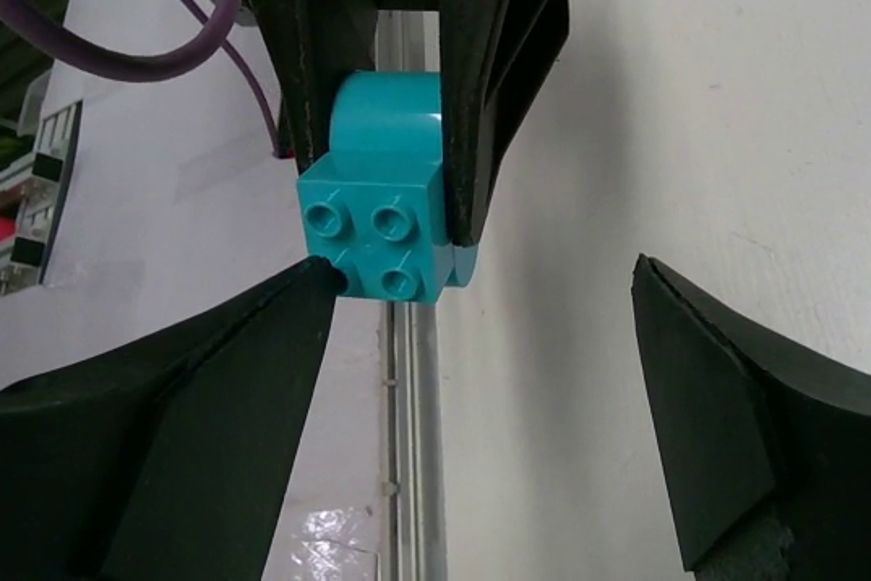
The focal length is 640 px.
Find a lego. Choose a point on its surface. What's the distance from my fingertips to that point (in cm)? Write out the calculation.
Where the fingertips would meet: pixel (481, 272), depth ≈ 14.9 cm
Lego: pixel (372, 203), depth ≈ 14.6 cm
Forward = object depth - fingertip depth = 14.6 - 14.9 = -0.3 cm
Right of the fingertips ≈ -2.5 cm
Down from the fingertips ≈ -1.6 cm
Distance = sqrt(forward^2 + right^2 + down^2) = sqrt((-0.3)^2 + (-2.5)^2 + (-1.6)^2) = 3.0 cm
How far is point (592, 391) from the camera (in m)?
0.343
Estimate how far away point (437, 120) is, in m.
0.160
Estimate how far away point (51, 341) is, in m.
0.666
